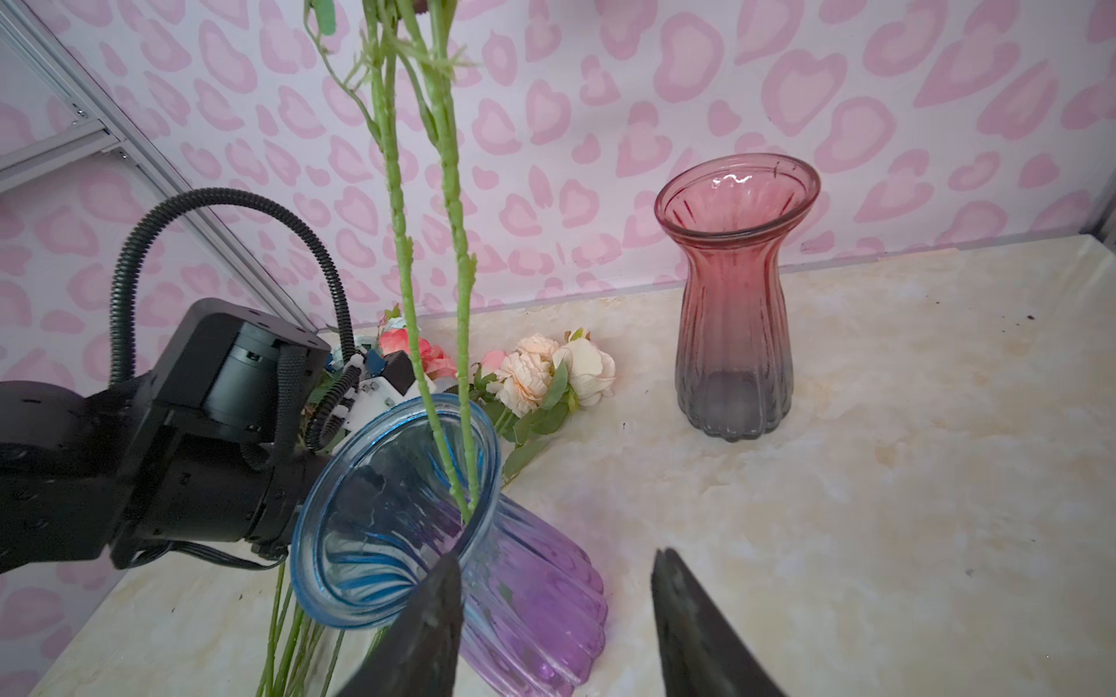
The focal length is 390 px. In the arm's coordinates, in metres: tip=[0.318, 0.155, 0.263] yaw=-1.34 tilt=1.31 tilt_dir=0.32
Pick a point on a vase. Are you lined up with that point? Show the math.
Vase: pixel (730, 207)
Where the gripper would land if lowered vertically: below the image
Error right in the image: about 0.122 m
Error up in the image: about 0.248 m
Image right, in the arm's axes = (cos(yaw), sin(yaw)) = (cos(-1.34), sin(-1.34)) = (0.229, -0.973)
Image up, in the arm's axes = (-sin(yaw), cos(yaw)) = (0.973, 0.229)
Move = error right * image right + error up * image up = 0.122 * (0.229, -0.973) + 0.248 * (0.973, 0.229) = (0.269, -0.062) m
Goal = tip + move = (0.318, 0.155) + (0.269, -0.062) = (0.587, 0.093) m
Distance to move = sqrt(0.269^2 + (-0.062)^2) = 0.276 m
Lined up (within 0.02 m)? 0.276 >= 0.02, so no
